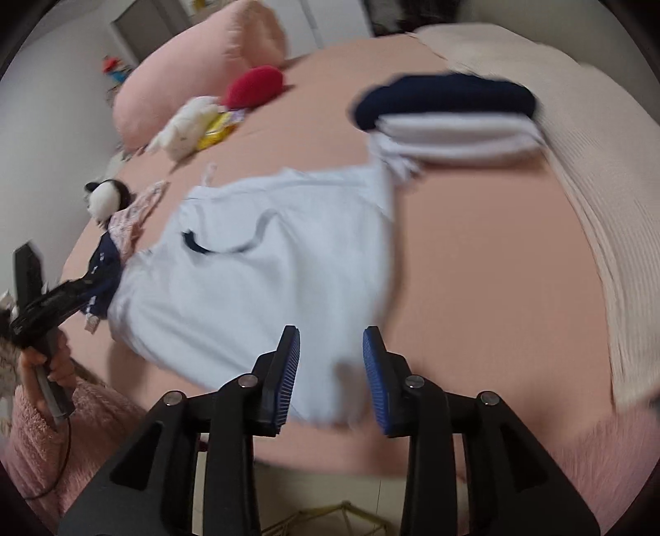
[INFO] estimated depth of the point at (540,227) (inches): 7.5
[INFO] distance camera to the point at (520,219) (inches): 8.0
[INFO] the point at (488,266) distance from the point at (211,451) (inches): 9.0
[INFO] camera depth of the point at (488,266) (inches): 7.6
[INFO] the point at (362,404) depth beyond the point at (211,451) (inches): 4.7
[INFO] the point at (448,256) camera depth (inches): 8.3
